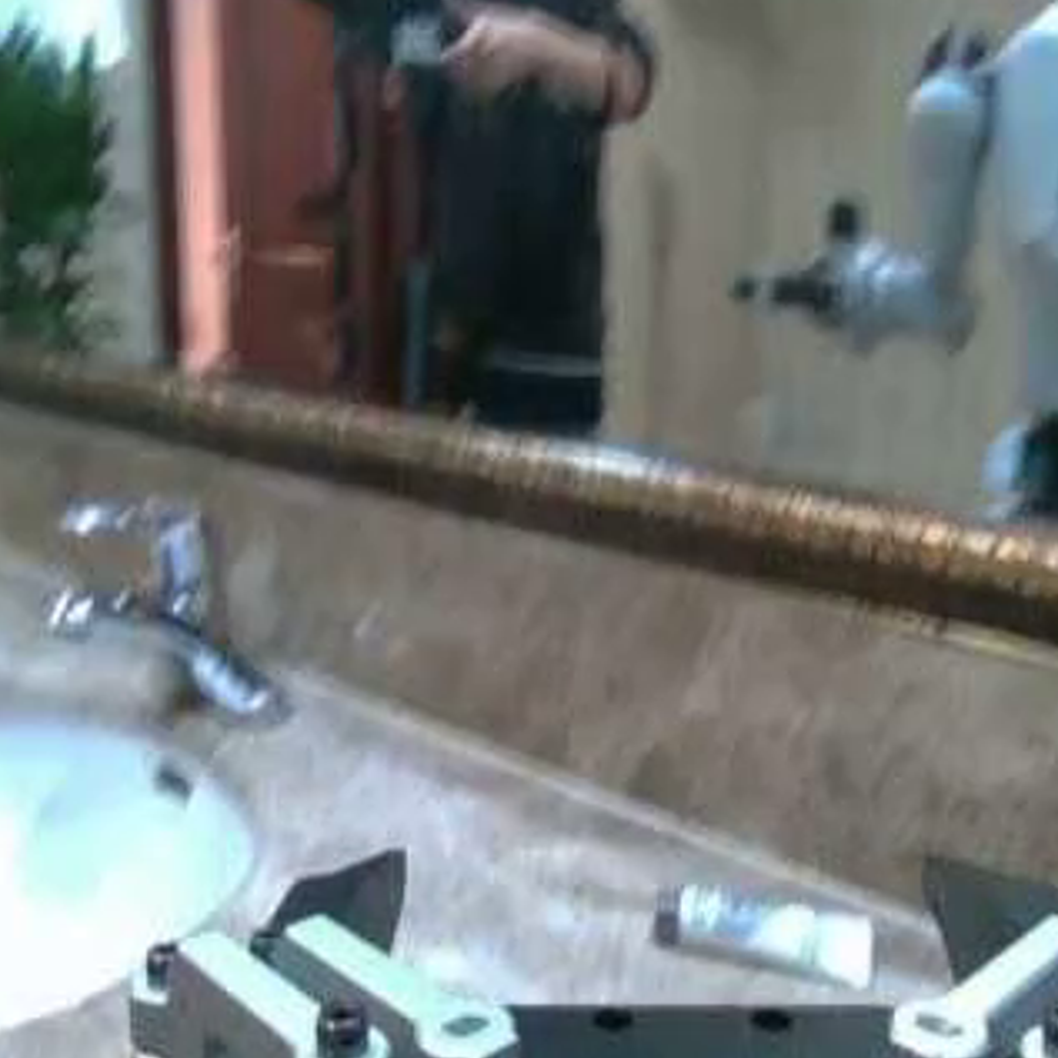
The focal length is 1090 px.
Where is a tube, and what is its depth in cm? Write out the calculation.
Location: (762, 936)
Endpoints: (655, 911), (871, 954)
Size in pixels = √((871 − 655)² + (954 − 911)²) = 220 px
True size ≈ 11.9 cm
Depth = focal length × true size / size in pixels = 1090 × 11.9 / 220 = 59.0 cm
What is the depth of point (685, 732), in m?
0.703
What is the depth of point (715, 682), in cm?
68.6
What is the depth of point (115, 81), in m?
1.815
